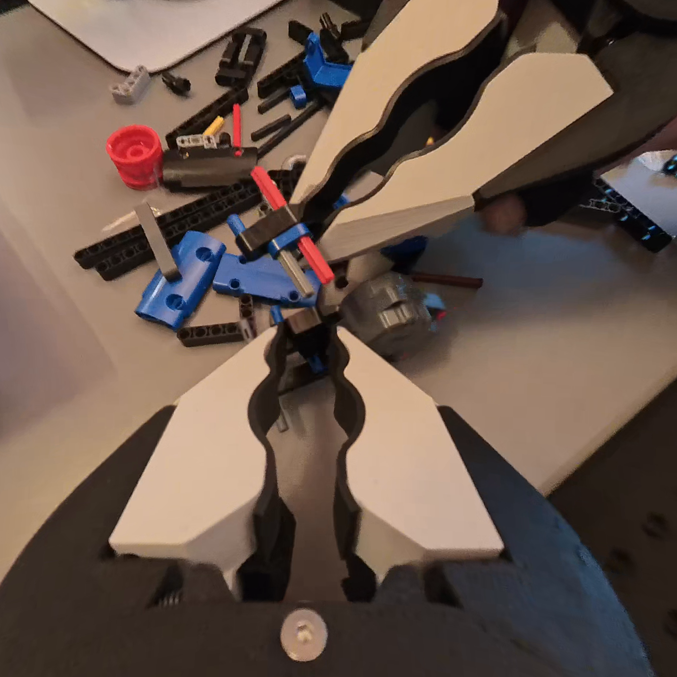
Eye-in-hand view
The spot at (355,135) or the spot at (503,431): which one is farther away from the camera?
A. the spot at (355,135)
B. the spot at (503,431)
Answer:
B. the spot at (503,431)
Which is nearer to us in this shot, the red wheel hub at (133,155) or the spot at (566,60)?
A. the red wheel hub at (133,155)
B. the spot at (566,60)
Answer:
B. the spot at (566,60)
Compare the depth of the spot at (509,300) and the spot at (247,121). Which is farther?
A. the spot at (509,300)
B. the spot at (247,121)
Answer:
B. the spot at (247,121)
What's the distance to the spot at (596,107) from the camera position?
A. 19.5cm
B. 11.6cm
Answer:
B. 11.6cm
How far from the camera would you say the spot at (234,279) is?
A. 20.2cm
B. 154.3cm
C. 39.7cm
D. 78.3cm
Answer:
A. 20.2cm
Measure the red wheel hub at (133,155) to the spot at (234,279), straight line.
A. 10.6cm
B. 5.6cm
C. 20.1cm
Answer:
A. 10.6cm
